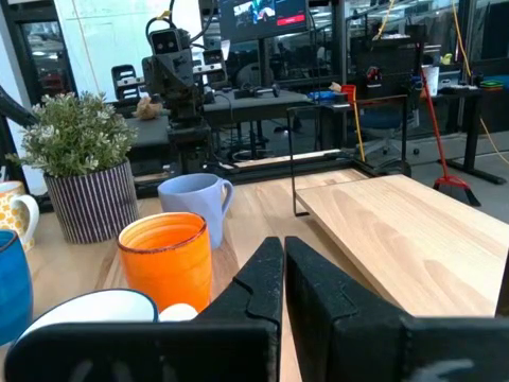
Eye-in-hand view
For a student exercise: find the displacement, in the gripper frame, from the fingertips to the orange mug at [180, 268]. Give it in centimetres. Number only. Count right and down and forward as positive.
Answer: (-7.7, 12.0, 17.3)
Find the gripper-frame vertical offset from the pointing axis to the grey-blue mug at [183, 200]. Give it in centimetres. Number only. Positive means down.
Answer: 11.2
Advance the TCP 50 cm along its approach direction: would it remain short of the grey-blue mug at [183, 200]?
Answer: No.
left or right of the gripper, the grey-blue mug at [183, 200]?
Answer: left
